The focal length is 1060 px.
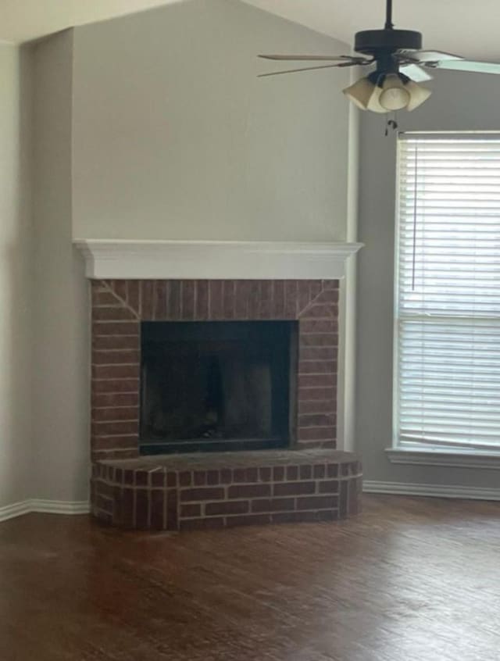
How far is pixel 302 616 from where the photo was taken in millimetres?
4004

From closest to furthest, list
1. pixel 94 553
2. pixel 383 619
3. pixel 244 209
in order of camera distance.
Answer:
pixel 383 619 → pixel 94 553 → pixel 244 209

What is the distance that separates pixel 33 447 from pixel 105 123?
175cm

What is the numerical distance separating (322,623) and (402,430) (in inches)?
92.9

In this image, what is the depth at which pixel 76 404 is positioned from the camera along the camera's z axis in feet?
18.3

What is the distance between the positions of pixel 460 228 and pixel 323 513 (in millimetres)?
1800

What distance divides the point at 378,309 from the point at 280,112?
4.16 ft

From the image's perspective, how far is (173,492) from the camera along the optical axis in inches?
208

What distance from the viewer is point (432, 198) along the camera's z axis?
6016mm

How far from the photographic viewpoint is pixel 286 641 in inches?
148

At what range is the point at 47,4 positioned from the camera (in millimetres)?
4867

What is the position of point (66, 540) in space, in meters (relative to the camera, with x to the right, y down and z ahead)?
(-0.88, 1.00, 5.06)

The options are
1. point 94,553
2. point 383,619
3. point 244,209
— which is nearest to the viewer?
point 383,619

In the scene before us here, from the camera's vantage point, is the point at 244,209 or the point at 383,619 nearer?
the point at 383,619

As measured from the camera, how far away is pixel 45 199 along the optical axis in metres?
5.55

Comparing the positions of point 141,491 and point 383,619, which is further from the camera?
point 141,491

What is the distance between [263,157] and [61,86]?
1.13 metres

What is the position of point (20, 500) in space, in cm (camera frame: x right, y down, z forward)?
(-121, 90, 558)

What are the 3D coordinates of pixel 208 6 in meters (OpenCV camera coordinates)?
(-0.22, -1.71, 5.58)

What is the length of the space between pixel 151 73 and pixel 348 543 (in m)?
2.59

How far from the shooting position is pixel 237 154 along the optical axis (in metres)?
5.67

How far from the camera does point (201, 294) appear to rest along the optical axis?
5.62 metres

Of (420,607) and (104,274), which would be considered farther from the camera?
(104,274)
